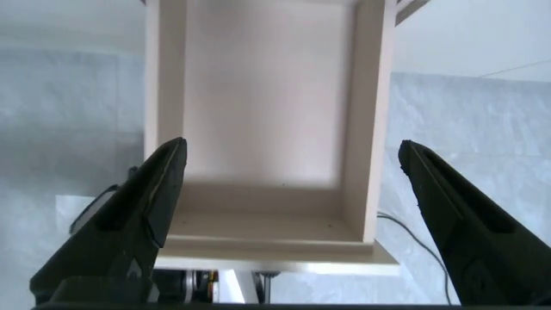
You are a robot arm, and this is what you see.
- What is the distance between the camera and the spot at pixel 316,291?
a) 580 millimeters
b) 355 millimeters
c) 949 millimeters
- c
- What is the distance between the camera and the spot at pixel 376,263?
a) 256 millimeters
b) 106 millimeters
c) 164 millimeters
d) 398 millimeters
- d
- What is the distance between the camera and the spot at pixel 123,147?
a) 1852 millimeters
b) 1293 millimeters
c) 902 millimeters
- c
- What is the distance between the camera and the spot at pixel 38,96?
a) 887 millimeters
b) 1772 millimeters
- a
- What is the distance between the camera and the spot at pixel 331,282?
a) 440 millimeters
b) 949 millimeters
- b
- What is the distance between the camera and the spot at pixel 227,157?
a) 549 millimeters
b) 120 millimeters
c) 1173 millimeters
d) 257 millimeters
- a
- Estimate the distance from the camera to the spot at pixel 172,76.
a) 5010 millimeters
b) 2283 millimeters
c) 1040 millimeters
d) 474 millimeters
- d
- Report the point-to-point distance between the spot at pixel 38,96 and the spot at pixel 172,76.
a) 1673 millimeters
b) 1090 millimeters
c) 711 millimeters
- c
